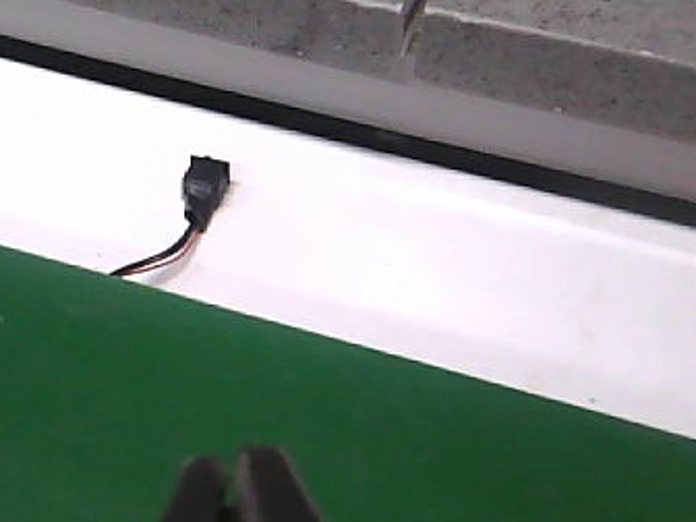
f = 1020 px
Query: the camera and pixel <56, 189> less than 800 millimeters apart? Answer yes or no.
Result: yes
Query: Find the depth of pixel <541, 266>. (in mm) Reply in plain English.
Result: 491 millimeters.
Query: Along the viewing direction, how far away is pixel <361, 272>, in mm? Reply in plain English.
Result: Roughly 480 millimeters from the viewpoint.
